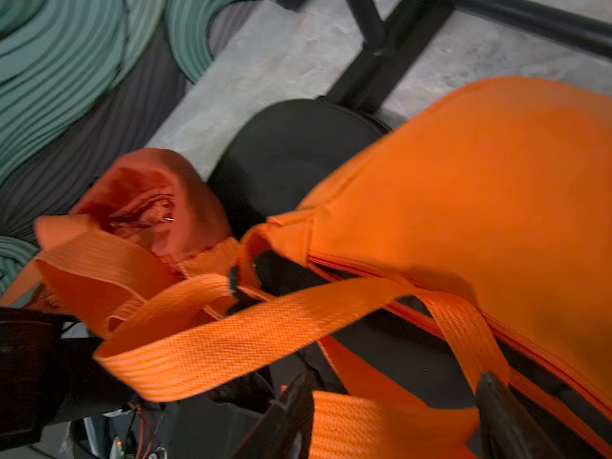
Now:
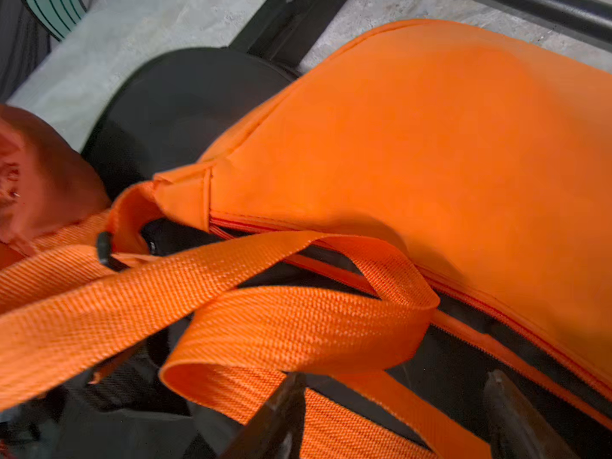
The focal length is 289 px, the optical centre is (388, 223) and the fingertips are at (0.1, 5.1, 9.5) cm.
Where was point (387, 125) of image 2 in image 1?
[466, 186]
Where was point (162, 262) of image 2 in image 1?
[276, 302]
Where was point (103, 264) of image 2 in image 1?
[232, 293]
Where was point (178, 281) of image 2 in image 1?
[288, 321]
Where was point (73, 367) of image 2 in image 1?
[213, 380]
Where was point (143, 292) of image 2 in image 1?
[263, 326]
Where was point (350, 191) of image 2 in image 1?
[430, 244]
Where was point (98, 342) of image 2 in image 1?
[230, 364]
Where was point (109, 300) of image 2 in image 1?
[238, 330]
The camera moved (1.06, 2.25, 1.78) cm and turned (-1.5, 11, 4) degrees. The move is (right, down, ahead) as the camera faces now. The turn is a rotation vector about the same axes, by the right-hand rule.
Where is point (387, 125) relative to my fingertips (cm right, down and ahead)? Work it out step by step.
Same point in image 1: (466, 186)
Lens distortion: small
With the camera's turn undone = (466, 186) rotated by (1.5, -11, -4) degrees = (406, 176)
Shift in y = 176 − 125 = 51 px
Pixels from centre = 176 − 223 = -47 px
Depth = (focal length × move down − pixels from centre × move ahead) ÷ shift = (289 × 2.25 − (-47) × 1.78) ÷ 51 = (650.25 − (-83.66)) ÷ 51 = 733.91 ÷ 51 = 14.4 cm
Right of the camera ≈ -0.1 cm
Down from the camera ≈ -4.6 cm
From the fingertips = (right, down, depth) − fingertips = (-0.1, -4.6, 14.4) − (0.1, 5.1, 9.5) = (-0.2, -9.7, 4.9) cm
Between the fingers? no
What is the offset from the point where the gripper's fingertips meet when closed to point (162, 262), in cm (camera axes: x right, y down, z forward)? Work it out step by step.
Same point in image 1: (276, 302)
Lens distortion: small
With the camera's turn undone = (276, 302) rotated by (1.5, -11, -4) degrees = (214, 312)
Shift in x = 214 − 162 = 52 px
Pixels from centre = 214 − 388 = -174 px
Depth = (focal length × move right − pixels from centre × move ahead) ÷ shift = (289 × 1.06 − (-174) × 1.78) ÷ 52 = (306.34 − (-309.72)) ÷ 52 = 616.06 ÷ 52 = 11.8 cm
Right of the camera = (x − centre x) × depth ÷ focal length = (162 − 388) × 11.8 ÷ 289 = -9.2 cm
Down from the camera = (y − centre y) × depth ÷ focal length = (262 − 223) × 11.8 ÷ 289 = 1.6 cm
From the fingertips = (right, down, depth) − fingertips = (-9.2, 1.6, 11.8) − (0.1, 5.1, 9.5) = (-9.3, -3.5, 2.3) cm
Between the fingers? no
